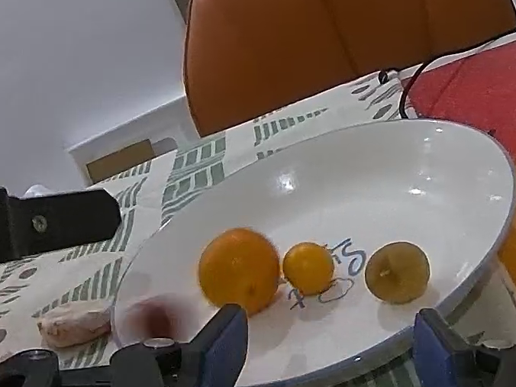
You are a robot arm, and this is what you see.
Is the orange at column 308, row 265 less than 5.8 cm wide from edge to edge? Return a boolean.
Answer:
true
Which way across the photo must the white plate at column 435, row 185 be dragged so that it reaches the orange at column 308, row 265? Answer right or left.
Answer:
left
Compared to the white plate at column 435, row 185, is the orange at column 308, row 265 down or up on screen?
Answer:
down
